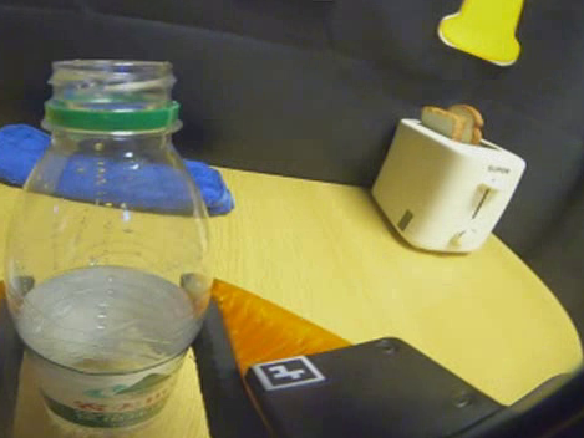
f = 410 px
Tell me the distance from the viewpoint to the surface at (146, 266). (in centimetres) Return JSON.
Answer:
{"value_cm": 9.5}
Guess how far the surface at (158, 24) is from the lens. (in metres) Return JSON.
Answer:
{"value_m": 0.494}
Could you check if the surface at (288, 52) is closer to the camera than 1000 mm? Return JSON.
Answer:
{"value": true}
